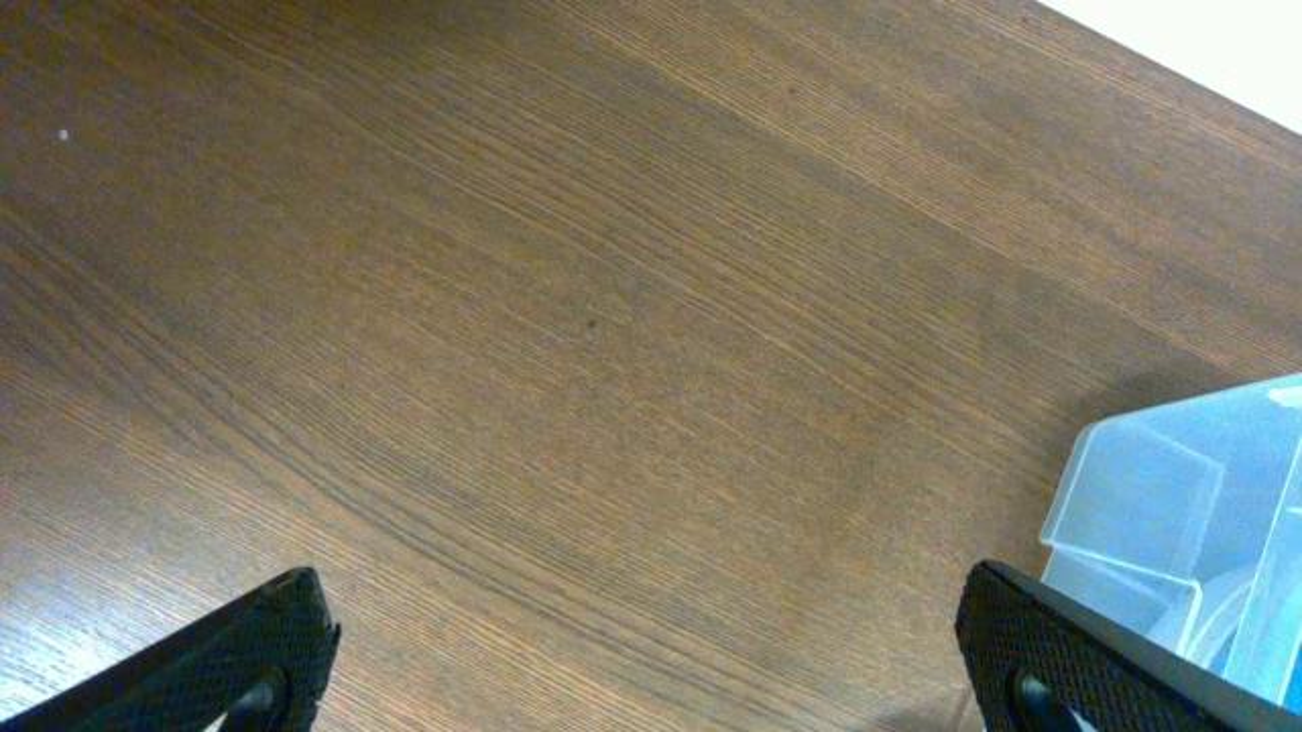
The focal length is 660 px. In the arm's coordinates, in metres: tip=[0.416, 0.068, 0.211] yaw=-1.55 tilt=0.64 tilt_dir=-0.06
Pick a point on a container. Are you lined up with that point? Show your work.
Container: pixel (1172, 525)
Going straight down, the gripper lands at: (622, 521)
Offset right in the image ≈ 0.270 m
Offset up in the image ≈ -0.001 m
Image right, in the arm's axes = (cos(yaw), sin(yaw)) = (cos(-1.55), sin(-1.55)) = (0.021, -1.000)
Image up, in the arm's axes = (-sin(yaw), cos(yaw)) = (1.000, 0.021)
Move = offset right × image right + offset up × image up = 0.270 × (0.021, -1.000) + (-0.001) × (1.000, 0.021) = (0.005, -0.270) m
Goal = tip + move = (0.416, 0.068) + (0.005, -0.270) = (0.421, -0.202) m
Distance to move = √(0.005² + (-0.270)²) = 0.270 m
Lined up (within 0.02 m)? 0.270 ≥ 0.02, so no
